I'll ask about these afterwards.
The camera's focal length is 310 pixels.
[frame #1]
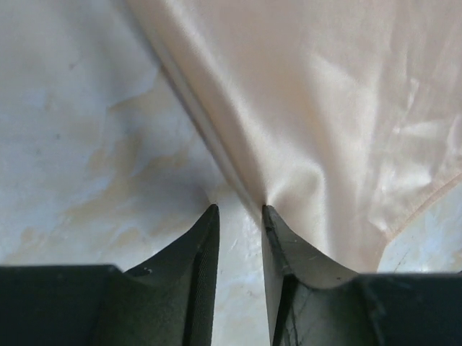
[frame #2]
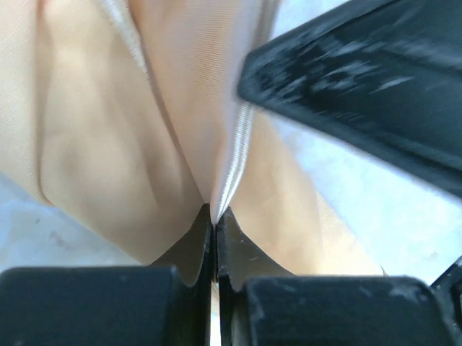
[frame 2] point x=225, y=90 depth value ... 11.2 cm.
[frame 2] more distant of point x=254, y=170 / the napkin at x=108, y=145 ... Point x=254, y=170.
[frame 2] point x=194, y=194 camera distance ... 15.0 cm.
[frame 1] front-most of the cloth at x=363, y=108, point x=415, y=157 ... The cloth at x=363, y=108.
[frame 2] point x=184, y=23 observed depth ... 11.3 cm.
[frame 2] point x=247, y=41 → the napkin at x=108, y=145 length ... 7.0 cm.
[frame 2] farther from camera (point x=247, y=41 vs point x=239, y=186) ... Point x=239, y=186.
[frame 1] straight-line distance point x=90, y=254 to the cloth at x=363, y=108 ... 15.2 cm.
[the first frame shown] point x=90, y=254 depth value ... 13.6 cm.
